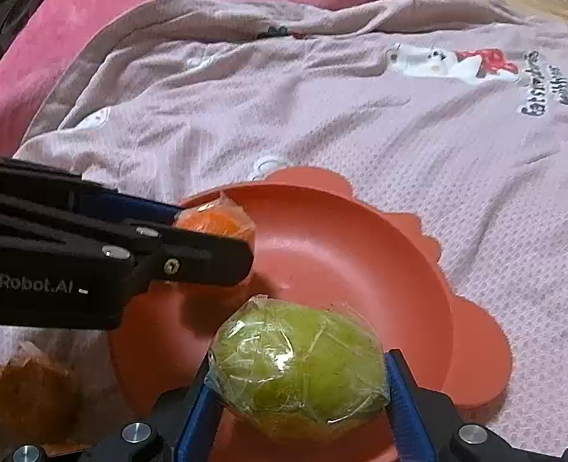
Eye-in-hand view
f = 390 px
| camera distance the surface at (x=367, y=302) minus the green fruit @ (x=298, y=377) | 8 centimetres |
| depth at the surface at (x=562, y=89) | 31 centimetres |
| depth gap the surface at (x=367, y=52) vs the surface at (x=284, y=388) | 28 centimetres |
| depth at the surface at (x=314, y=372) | 9 centimetres |
